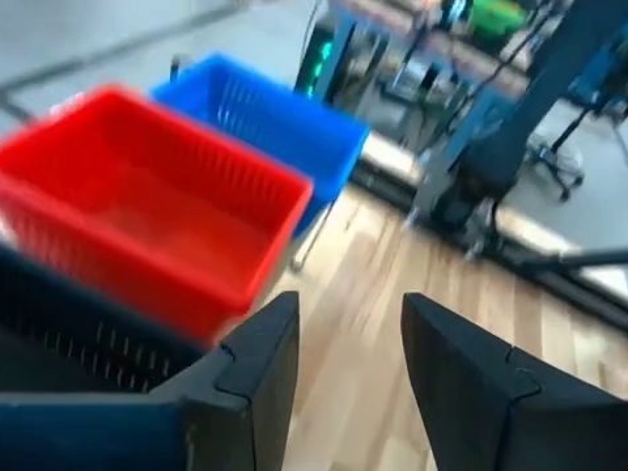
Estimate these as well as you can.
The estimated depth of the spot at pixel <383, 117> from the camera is 2465 mm.
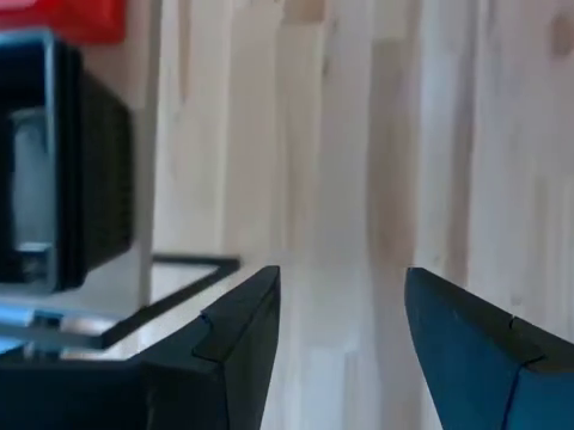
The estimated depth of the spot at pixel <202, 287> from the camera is 301 mm.
